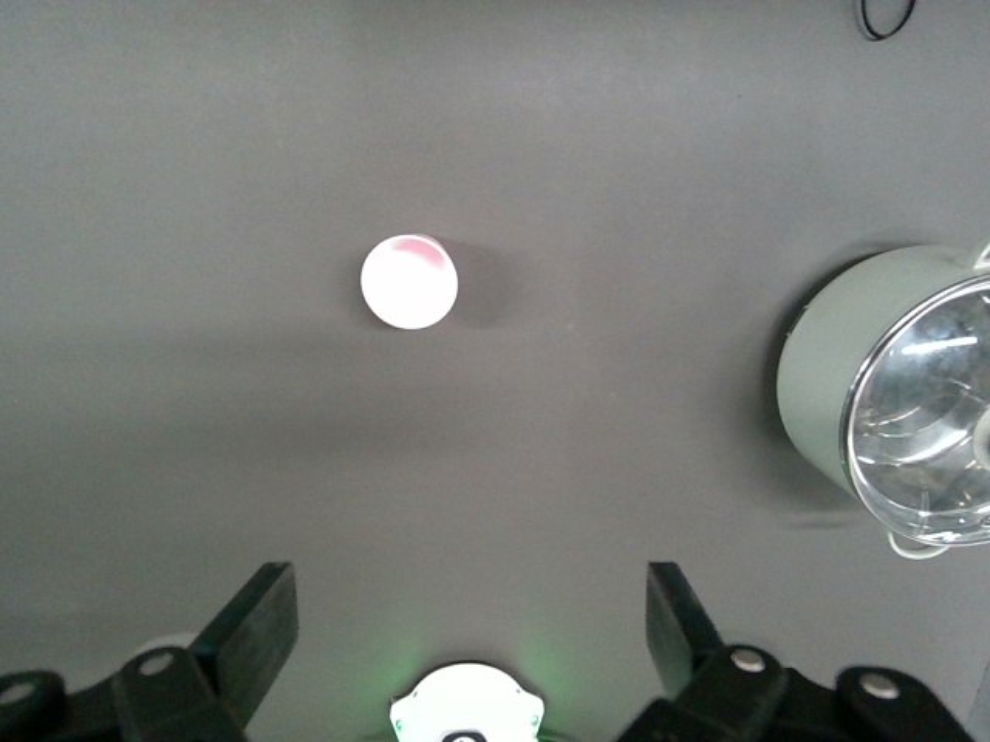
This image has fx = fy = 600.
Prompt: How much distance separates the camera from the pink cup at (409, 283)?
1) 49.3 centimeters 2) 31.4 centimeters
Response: 1) 49.3 centimeters

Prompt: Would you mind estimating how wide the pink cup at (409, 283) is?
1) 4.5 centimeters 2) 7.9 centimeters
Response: 2) 7.9 centimeters

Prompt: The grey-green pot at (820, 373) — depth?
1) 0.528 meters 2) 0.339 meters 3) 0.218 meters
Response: 1) 0.528 meters

